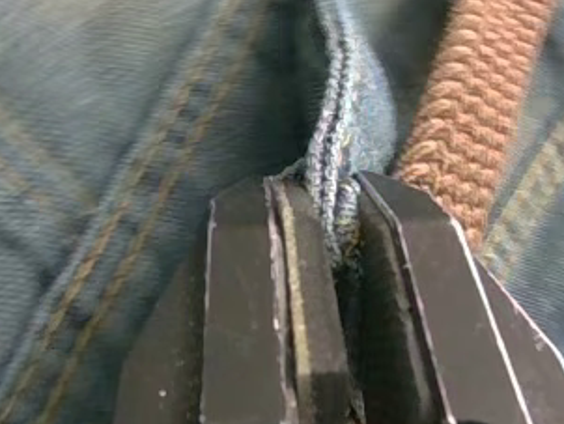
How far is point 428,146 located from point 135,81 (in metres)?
0.045

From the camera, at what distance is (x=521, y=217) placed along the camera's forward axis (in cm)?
12.9

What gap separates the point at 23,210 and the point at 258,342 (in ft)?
0.159

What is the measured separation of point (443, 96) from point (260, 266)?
55 millimetres

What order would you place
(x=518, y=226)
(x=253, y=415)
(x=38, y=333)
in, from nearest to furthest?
(x=253, y=415) → (x=38, y=333) → (x=518, y=226)

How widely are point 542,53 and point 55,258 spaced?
9.9 centimetres

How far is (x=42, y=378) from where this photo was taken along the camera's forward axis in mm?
92

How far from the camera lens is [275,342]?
0.209 ft

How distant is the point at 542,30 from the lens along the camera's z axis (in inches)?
5.21

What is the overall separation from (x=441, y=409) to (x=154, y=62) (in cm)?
7.3

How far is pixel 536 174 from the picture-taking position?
132 millimetres

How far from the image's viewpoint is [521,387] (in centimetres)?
6.3

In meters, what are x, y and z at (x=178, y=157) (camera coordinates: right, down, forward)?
(-0.015, -0.008, 0.109)

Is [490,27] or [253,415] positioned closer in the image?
[253,415]

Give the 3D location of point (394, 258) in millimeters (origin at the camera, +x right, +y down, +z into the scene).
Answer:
(11, 5, 74)

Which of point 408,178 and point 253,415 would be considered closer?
point 253,415

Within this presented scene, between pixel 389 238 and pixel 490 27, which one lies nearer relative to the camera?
pixel 389 238

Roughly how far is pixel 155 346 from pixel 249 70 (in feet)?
0.198

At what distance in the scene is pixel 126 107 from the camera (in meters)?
0.108

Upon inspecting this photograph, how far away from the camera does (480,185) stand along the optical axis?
109 millimetres

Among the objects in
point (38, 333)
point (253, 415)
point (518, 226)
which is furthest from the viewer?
point (518, 226)

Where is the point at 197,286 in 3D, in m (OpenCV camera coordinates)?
(-0.008, 0.007, 0.072)

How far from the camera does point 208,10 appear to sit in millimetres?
118
